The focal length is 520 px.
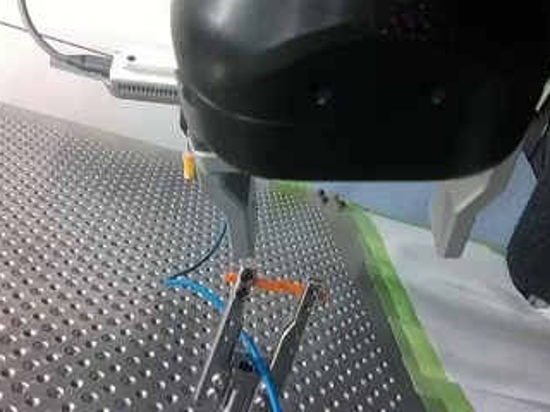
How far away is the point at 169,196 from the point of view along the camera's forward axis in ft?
2.14

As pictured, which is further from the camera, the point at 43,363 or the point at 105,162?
the point at 105,162

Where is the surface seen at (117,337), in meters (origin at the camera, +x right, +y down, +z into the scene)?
(-0.114, 0.096, 0.386)

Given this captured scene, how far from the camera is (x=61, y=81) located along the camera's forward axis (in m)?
1.00

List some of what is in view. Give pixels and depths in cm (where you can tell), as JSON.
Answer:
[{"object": "orange band", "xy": [275, 285]}, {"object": "blue cable", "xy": [215, 299]}, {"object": "forked clip", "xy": [229, 330], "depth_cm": 19.4}]

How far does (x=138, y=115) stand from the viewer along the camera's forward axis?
968mm

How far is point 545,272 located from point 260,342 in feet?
1.85

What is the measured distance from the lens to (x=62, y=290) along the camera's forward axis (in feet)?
1.37

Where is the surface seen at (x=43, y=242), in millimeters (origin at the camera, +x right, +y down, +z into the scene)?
(-203, 33, 473)

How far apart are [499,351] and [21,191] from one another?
0.53 metres

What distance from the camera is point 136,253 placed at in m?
0.50

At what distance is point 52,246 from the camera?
474mm

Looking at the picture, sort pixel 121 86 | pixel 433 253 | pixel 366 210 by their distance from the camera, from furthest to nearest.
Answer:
pixel 366 210 → pixel 433 253 → pixel 121 86

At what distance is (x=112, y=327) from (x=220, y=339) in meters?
0.23

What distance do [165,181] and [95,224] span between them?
17.7 centimetres

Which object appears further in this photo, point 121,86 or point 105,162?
point 105,162

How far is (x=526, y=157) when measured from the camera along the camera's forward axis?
1.30 m

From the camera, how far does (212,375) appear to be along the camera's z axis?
0.20 metres
